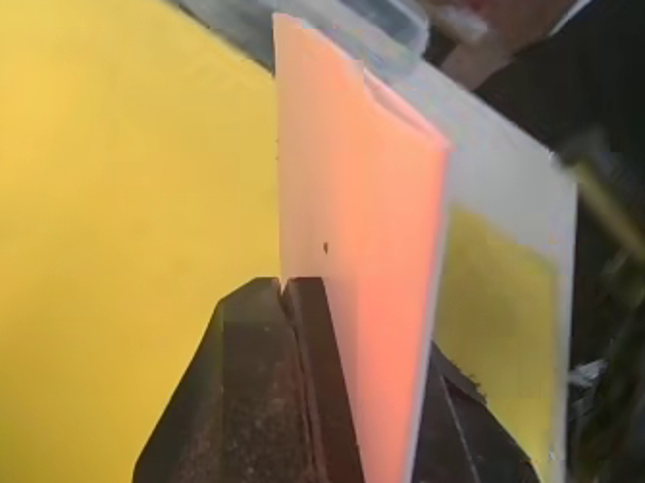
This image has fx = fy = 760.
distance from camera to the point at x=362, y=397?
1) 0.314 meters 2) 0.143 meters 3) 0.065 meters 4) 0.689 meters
3
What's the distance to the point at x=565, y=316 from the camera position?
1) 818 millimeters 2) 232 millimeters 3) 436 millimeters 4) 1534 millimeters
3
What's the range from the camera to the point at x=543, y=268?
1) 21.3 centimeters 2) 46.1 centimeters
2
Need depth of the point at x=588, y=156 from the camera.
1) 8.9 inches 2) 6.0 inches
1
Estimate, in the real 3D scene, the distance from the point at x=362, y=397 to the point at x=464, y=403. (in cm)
1.1 centimeters
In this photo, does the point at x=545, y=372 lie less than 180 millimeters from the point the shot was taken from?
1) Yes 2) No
2
